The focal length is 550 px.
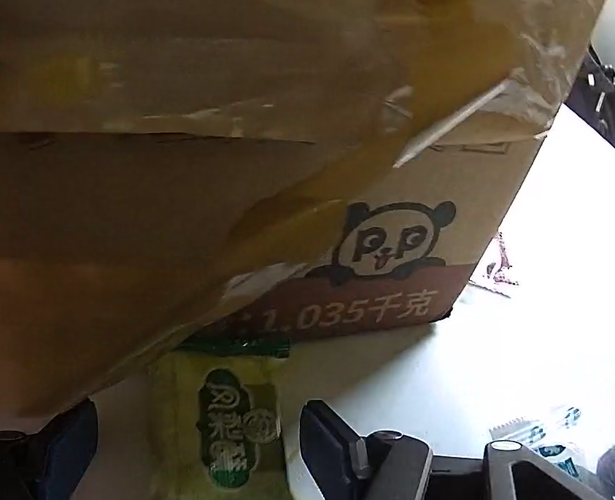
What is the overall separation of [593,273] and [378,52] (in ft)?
0.783

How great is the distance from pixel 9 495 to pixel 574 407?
207 millimetres

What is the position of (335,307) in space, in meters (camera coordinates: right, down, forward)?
(0.009, 0.018, 0.174)

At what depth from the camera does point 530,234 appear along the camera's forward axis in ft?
0.947

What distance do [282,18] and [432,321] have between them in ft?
0.481

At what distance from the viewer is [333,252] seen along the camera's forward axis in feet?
0.493

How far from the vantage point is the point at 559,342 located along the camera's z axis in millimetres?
228

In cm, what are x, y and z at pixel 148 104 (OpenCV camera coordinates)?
(-2.7, -2.6, 9.0)

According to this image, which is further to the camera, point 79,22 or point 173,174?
point 173,174

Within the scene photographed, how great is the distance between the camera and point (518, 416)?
7.47 inches

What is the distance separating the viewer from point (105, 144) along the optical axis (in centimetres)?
9.2

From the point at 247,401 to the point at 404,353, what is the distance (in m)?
0.071

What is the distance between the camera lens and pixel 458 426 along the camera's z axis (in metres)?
0.179

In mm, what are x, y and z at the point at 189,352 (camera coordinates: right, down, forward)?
(-34, 30, 155)

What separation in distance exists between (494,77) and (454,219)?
0.183 ft

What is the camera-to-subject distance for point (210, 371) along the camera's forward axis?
0.503ft

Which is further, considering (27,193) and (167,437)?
(167,437)

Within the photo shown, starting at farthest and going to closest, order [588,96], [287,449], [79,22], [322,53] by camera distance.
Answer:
[588,96] → [287,449] → [322,53] → [79,22]

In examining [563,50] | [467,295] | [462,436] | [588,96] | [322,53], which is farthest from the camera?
[588,96]

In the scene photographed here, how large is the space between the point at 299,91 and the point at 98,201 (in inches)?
1.72

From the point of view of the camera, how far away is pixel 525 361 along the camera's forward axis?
0.698ft

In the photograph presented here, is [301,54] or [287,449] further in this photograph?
[287,449]

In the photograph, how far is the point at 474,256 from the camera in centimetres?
18.0
